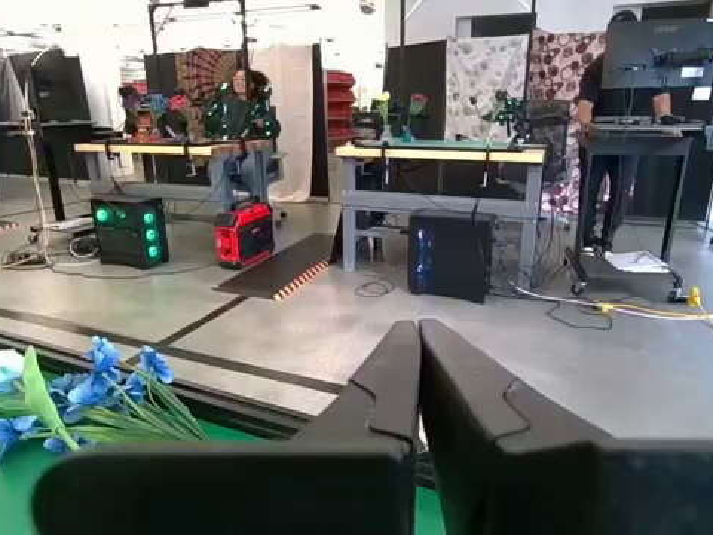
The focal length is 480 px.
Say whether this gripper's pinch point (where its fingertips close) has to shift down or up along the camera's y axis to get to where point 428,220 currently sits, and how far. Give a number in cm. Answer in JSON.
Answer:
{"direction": "up", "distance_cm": 27.6}

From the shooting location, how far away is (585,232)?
10.153 ft

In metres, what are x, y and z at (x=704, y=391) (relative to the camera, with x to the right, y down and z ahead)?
(1.383, 0.492, 1.882)

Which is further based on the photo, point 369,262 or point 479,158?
point 369,262

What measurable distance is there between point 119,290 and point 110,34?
2.809 meters

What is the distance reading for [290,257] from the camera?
3470 mm

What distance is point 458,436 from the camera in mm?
75

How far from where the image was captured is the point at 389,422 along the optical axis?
6.2cm

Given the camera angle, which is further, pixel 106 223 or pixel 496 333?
pixel 106 223

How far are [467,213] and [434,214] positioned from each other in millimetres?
180

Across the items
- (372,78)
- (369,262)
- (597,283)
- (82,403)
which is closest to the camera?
(82,403)

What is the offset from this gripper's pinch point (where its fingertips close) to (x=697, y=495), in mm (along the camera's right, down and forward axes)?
(13, -1, -75)

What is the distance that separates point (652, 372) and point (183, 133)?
3131 mm

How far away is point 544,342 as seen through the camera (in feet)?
7.488

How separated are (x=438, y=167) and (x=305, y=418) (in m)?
2.651

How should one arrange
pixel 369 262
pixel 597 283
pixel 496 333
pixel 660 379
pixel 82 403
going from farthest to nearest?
pixel 369 262
pixel 597 283
pixel 496 333
pixel 660 379
pixel 82 403

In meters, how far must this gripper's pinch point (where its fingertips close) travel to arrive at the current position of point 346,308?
2.562

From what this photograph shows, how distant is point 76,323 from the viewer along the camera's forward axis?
2.536 meters

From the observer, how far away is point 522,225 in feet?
9.067

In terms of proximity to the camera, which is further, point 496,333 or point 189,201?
point 189,201

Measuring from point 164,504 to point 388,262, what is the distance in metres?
3.342

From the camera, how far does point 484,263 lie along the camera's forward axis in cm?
262.7

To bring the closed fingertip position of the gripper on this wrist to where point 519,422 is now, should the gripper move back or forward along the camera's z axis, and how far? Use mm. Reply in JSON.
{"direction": "back", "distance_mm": 47}

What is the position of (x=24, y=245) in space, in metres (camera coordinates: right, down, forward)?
(-2.626, -0.170, 3.818)

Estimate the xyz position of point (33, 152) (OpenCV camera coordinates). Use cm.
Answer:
(-239.4, -85.3, 356.9)

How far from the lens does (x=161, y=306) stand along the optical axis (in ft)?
8.950

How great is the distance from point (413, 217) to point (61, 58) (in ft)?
9.847
